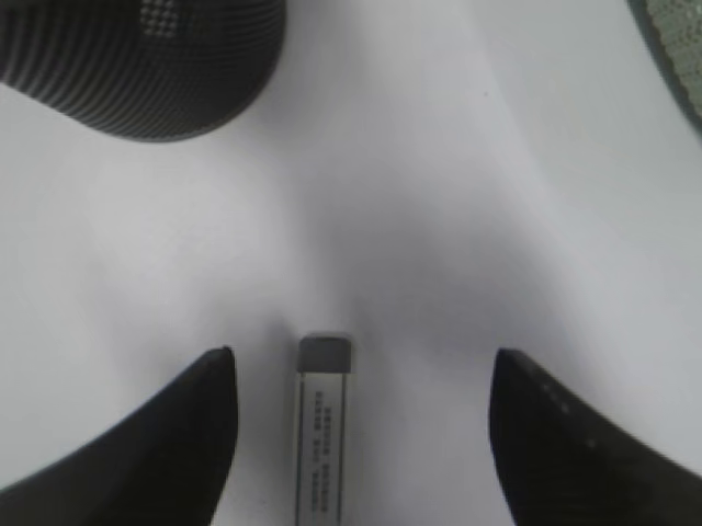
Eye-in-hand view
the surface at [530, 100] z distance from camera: 16.9 cm.
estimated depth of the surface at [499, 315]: 16.8 cm.
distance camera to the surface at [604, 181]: 17.2 cm.
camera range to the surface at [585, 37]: 17.2 cm.
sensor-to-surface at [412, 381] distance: 16.5 cm.
